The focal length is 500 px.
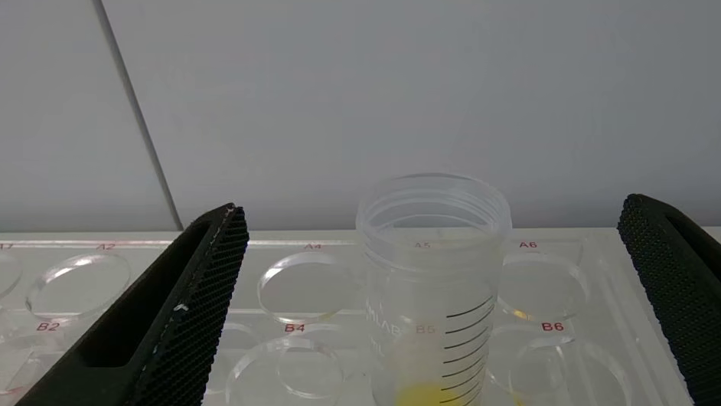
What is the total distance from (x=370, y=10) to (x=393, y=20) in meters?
0.012

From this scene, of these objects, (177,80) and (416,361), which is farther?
(177,80)

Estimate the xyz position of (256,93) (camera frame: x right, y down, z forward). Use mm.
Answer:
(-53, -56, 267)

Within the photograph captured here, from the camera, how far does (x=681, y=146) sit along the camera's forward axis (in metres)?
0.269

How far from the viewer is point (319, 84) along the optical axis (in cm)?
26.2

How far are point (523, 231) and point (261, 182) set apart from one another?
0.157 metres

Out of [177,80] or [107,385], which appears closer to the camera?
[107,385]

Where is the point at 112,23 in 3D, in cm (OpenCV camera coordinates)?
(-11.7, -8.5, 25.1)

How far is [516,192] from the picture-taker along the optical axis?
29.1 cm

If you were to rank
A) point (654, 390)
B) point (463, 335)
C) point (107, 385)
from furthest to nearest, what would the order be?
point (654, 390) → point (463, 335) → point (107, 385)

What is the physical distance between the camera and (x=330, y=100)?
26.7 cm

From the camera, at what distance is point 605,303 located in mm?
230

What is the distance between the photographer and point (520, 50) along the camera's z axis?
24.6 centimetres

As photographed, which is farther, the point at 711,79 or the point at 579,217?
the point at 579,217

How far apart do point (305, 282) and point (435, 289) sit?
0.164m

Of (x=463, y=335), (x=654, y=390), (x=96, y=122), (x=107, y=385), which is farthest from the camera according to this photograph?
(x=96, y=122)

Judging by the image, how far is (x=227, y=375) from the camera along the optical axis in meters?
0.200

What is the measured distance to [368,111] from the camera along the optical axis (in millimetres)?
269

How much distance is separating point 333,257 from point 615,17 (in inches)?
7.15

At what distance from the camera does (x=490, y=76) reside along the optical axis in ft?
0.835

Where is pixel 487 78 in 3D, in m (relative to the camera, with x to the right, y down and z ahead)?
(0.065, -0.063, 0.255)

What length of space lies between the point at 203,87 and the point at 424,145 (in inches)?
4.71

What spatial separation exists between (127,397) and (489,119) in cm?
23.2
